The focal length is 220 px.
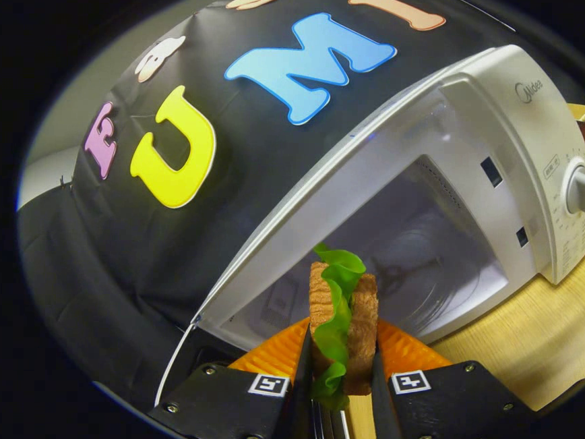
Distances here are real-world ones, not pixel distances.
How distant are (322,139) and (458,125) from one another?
37.0cm

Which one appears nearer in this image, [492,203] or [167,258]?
[492,203]

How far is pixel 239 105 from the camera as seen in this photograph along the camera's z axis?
43.8cm

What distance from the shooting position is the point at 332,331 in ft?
0.311

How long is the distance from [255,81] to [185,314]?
861 mm

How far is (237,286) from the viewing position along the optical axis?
6.72 inches

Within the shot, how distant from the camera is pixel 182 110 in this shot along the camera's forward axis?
439 mm

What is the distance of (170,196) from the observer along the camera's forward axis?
0.519 meters

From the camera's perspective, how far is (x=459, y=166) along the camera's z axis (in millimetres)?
97

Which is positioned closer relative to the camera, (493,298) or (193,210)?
(493,298)

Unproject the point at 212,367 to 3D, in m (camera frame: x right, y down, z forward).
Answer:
(-0.039, 0.069, 0.067)

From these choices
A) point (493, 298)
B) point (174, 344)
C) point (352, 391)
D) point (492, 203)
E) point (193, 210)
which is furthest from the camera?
point (174, 344)

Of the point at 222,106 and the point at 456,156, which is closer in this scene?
the point at 456,156

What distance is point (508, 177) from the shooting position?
0.277ft

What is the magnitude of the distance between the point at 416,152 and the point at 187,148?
21.08 inches

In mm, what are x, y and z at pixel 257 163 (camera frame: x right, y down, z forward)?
(-83, -143, 473)

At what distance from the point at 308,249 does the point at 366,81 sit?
0.452 m

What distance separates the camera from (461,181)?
0.102 m

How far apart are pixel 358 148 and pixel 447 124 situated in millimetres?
56

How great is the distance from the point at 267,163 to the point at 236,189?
0.103 meters

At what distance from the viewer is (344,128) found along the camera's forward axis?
0.412 meters

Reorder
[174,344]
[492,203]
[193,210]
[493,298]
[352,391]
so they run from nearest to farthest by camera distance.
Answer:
[352,391], [492,203], [493,298], [193,210], [174,344]

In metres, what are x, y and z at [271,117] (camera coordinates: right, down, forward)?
(-0.058, -0.257, 0.435)
